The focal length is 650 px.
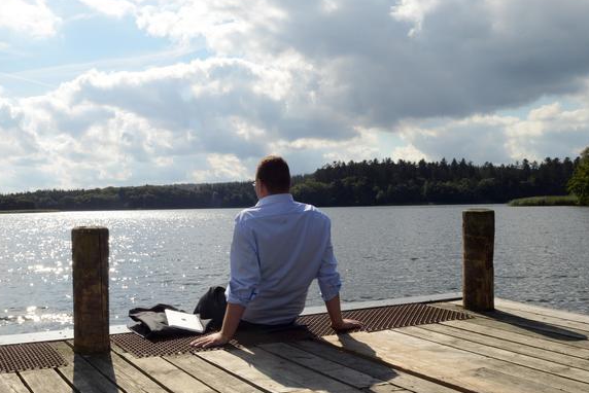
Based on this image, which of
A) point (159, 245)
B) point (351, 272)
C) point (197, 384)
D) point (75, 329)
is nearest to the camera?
point (197, 384)

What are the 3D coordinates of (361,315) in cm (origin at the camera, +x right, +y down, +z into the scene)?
(65, 119, 669)

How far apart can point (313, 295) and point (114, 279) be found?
14.3 m

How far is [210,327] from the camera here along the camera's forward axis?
19.2 ft

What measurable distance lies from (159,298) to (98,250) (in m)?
16.6

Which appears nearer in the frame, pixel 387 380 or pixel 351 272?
pixel 387 380

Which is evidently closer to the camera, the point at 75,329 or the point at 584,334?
the point at 75,329

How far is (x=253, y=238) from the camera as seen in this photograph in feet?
17.2

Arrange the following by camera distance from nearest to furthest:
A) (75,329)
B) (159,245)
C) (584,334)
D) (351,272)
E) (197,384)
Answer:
(197,384) → (75,329) → (584,334) → (351,272) → (159,245)

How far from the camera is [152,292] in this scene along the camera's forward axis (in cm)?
2289

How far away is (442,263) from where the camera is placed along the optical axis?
32.2 metres

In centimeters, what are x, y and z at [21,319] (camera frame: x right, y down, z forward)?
(-786, 357, 1793)

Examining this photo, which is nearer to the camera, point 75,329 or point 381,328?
point 75,329

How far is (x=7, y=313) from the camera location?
63.0ft

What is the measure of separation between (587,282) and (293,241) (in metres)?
21.1

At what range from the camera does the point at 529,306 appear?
7434mm

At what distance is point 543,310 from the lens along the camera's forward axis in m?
7.08

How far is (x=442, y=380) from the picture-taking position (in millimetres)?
4393

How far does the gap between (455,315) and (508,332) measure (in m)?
0.84

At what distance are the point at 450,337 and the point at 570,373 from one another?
121cm

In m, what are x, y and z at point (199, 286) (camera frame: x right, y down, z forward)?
(-3.69, 3.47, 24.76)

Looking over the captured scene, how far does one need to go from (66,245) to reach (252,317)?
198 ft

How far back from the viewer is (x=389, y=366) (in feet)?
15.6
